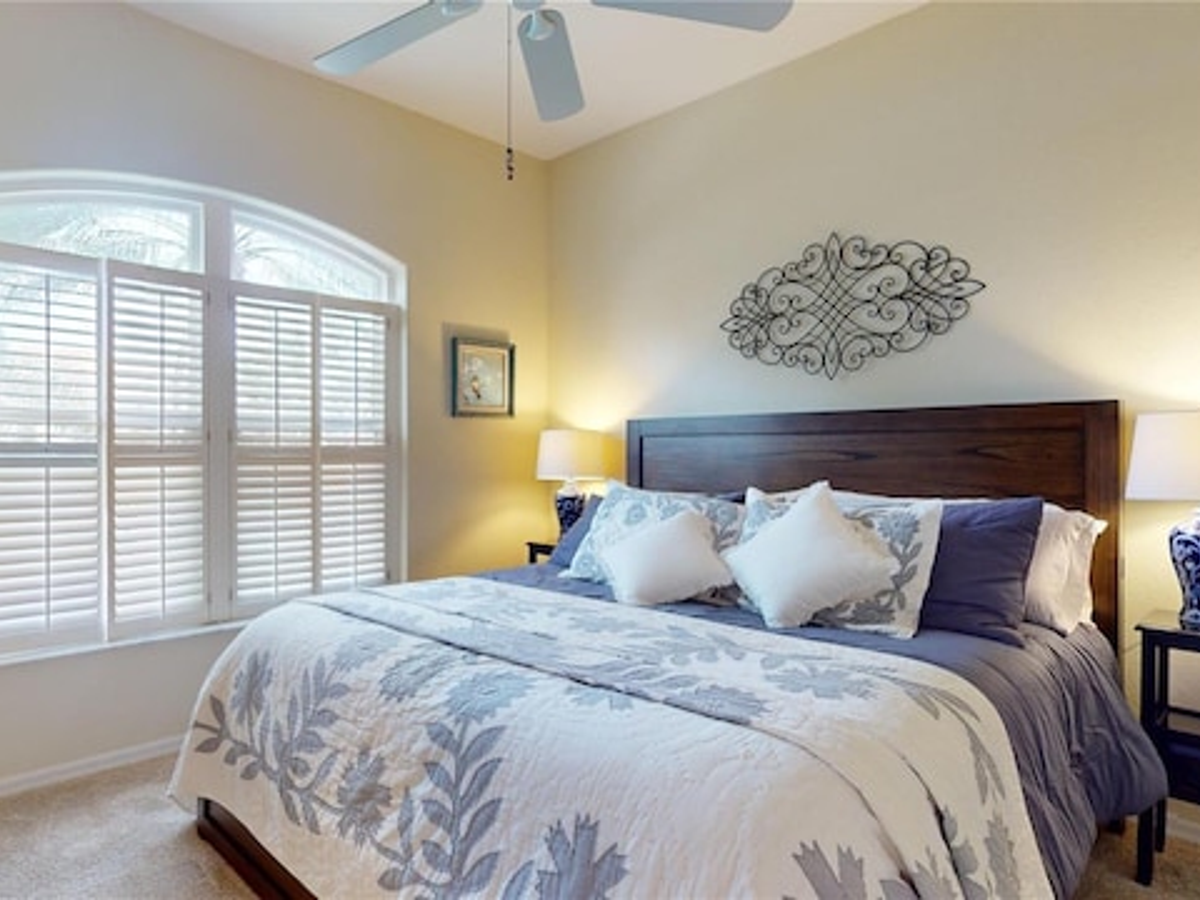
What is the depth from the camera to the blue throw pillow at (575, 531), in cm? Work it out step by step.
Edges: (596, 495), (556, 567)
Actual size parallel to the image plane ≈ 35.0 cm
Size in pixels = √((596 − 556)² + (567 − 495)²) = 82 px
Focal length ≈ 760 px
Distance = focal length × actual size ÷ size in pixels = 760 × 35.0 ÷ 82 = 324.4 cm
